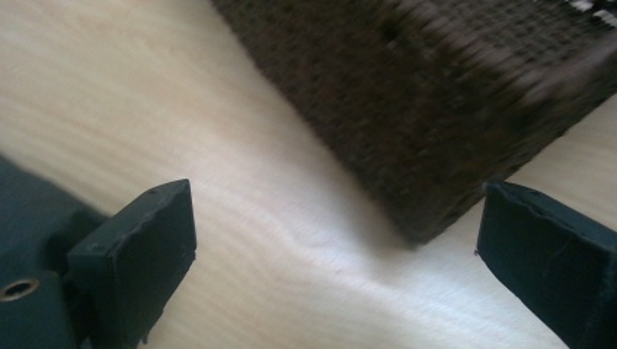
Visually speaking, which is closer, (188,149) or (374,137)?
(374,137)

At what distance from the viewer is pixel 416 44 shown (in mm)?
105

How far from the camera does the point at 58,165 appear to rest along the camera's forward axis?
0.232 metres

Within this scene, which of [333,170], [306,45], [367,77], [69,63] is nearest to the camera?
[367,77]

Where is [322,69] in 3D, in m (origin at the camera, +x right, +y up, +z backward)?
(0.008, 0.058, -0.173)

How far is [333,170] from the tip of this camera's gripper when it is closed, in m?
0.103

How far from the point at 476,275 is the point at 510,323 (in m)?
0.027

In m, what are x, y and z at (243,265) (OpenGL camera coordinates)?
(-0.038, -0.055, -0.189)

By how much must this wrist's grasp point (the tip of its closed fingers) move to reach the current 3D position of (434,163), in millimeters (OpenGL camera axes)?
(44, 11, -18)

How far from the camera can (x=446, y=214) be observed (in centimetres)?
14.6

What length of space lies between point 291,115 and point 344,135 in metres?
0.061

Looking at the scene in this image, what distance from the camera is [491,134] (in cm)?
9.8

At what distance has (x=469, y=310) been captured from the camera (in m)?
0.169

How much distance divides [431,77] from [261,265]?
0.453 feet

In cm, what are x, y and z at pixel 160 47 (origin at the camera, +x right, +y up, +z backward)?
(-13.5, 11.7, -28.9)

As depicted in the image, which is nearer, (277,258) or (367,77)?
(367,77)

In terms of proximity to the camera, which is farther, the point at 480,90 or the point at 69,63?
the point at 69,63

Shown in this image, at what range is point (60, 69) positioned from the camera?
0.283 metres

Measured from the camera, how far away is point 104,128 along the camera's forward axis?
0.246 meters

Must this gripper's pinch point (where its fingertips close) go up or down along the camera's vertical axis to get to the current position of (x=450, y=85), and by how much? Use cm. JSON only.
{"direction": "up", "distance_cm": 3.5}

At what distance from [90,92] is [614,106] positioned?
40.5 centimetres

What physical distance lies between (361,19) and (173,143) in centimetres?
16.9

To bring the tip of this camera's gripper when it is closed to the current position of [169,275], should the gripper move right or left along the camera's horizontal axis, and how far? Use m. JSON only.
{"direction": "left", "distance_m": 0.042}

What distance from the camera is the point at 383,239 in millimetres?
191

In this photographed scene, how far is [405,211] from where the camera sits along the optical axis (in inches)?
6.87

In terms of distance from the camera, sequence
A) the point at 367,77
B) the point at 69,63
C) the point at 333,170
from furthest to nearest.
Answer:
the point at 69,63
the point at 333,170
the point at 367,77

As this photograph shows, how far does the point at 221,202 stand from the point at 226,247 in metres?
0.031
